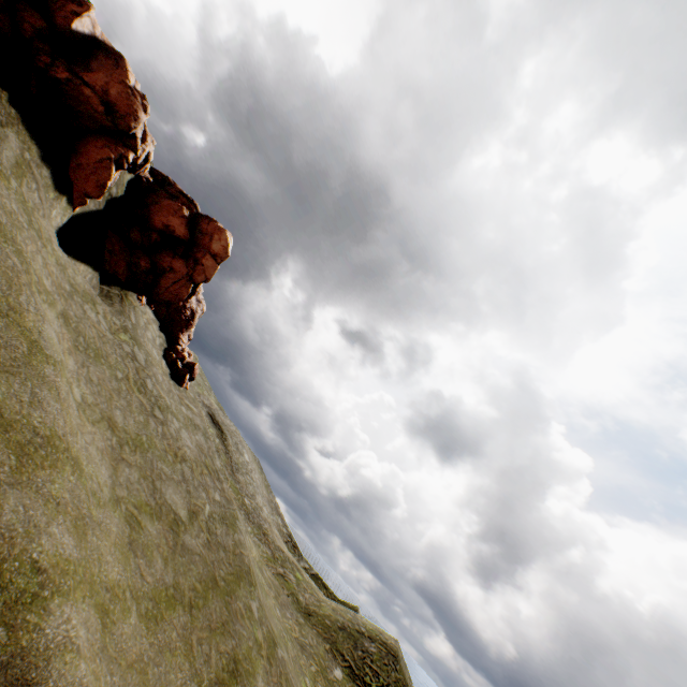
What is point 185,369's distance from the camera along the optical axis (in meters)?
24.4

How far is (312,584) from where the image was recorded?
127 feet

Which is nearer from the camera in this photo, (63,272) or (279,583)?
(63,272)

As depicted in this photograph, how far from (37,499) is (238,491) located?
34.2 metres

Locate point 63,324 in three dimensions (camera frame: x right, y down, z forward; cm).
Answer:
(-1056, -71, 1297)

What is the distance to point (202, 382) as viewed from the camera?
68.1m

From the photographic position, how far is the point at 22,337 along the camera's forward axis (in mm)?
9297

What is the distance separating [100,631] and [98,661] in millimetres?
667

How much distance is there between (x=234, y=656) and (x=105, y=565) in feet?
28.1

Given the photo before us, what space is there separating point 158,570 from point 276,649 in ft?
34.0

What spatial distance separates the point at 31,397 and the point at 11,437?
138 cm

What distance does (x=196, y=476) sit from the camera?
19484mm

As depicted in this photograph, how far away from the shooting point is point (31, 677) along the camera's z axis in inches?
231

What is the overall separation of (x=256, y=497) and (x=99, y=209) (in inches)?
1454

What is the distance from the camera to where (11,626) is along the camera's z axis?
608cm

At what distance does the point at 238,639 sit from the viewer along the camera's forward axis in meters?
15.3

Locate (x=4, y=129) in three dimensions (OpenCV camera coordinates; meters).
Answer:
(-12.34, -7.80, 12.52)

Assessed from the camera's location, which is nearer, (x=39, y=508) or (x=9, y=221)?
(x=39, y=508)

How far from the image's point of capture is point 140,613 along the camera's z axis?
1071 cm

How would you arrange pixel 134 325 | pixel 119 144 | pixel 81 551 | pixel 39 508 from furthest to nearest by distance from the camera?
pixel 134 325, pixel 119 144, pixel 81 551, pixel 39 508

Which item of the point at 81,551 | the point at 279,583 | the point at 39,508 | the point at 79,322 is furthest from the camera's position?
the point at 279,583

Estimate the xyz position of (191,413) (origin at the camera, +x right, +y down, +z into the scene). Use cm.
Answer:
(-1035, 479, 2341)

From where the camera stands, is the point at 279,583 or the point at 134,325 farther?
the point at 279,583
